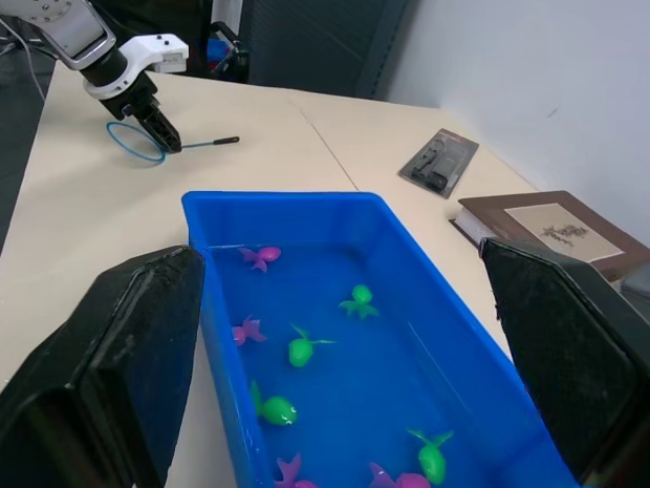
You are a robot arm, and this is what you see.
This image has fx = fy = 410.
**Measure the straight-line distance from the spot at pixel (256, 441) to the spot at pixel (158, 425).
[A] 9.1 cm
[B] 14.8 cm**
[B]

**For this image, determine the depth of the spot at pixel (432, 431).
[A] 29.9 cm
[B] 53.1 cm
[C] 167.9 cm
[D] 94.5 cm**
[A]

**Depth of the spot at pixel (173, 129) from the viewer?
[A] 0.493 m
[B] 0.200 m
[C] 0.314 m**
[A]

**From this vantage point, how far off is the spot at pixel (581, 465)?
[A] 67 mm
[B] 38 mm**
[A]

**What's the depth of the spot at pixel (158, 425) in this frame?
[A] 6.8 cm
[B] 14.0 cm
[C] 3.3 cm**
[A]

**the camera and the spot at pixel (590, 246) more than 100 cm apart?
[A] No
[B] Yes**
[A]

